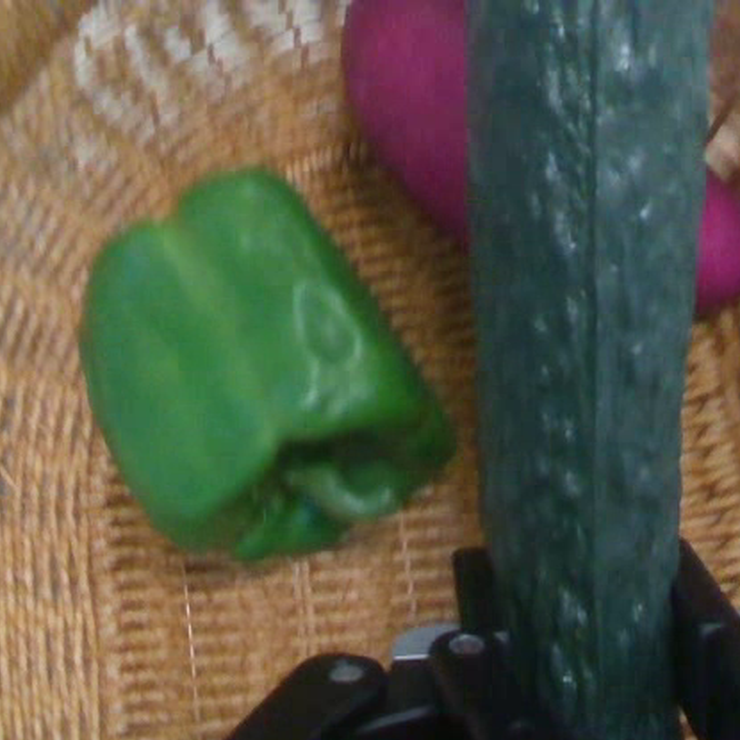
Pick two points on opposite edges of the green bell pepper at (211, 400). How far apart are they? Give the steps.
True size ≈ 6.5 cm
Edges: (116, 461), (372, 298)
Apparent size = √((372 − 116)² + (461 − 298)²) = 303 px
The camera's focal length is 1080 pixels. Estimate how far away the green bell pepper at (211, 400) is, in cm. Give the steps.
Depth = focal length × true size / apparent size = 1080 × 6.5 / 303 = 23.2 cm
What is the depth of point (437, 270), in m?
0.269
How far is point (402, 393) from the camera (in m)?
0.226
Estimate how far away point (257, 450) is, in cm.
22.0
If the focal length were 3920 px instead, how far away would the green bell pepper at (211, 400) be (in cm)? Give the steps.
Depth = focal length × true size / apparent size = 3920 × 6.5 / 303 = 84.1 cm
